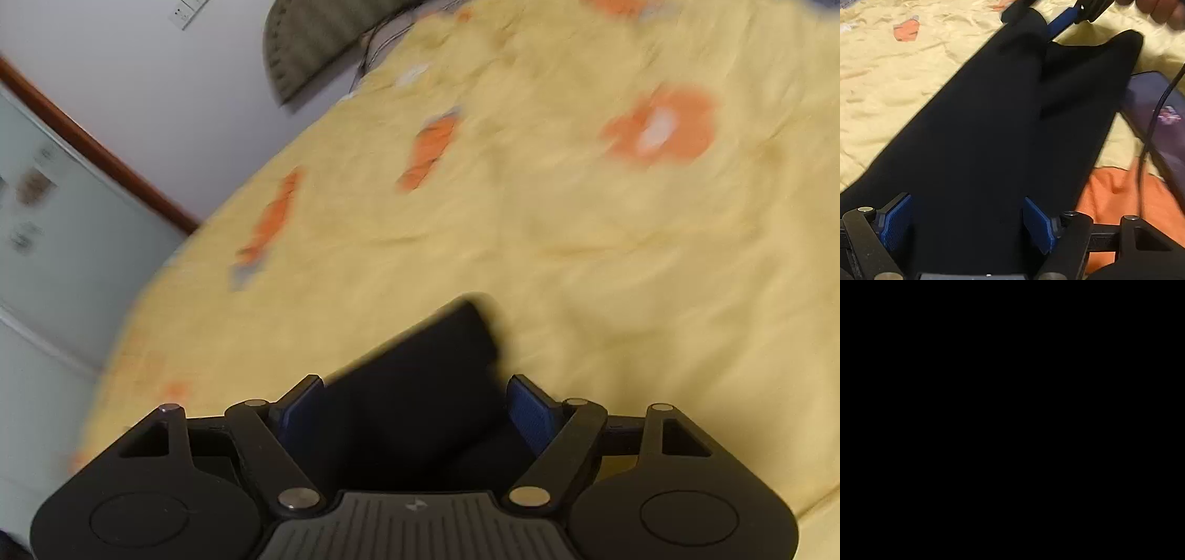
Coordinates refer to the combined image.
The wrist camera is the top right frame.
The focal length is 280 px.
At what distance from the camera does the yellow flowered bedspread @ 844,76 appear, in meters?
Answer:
0.336
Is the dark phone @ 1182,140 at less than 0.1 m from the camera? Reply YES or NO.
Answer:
NO
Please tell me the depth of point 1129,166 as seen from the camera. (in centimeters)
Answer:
19.4
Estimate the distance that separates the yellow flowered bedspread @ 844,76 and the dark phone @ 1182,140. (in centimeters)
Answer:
40.9
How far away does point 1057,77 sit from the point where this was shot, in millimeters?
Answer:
263
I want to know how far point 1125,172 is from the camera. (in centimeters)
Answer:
18.8
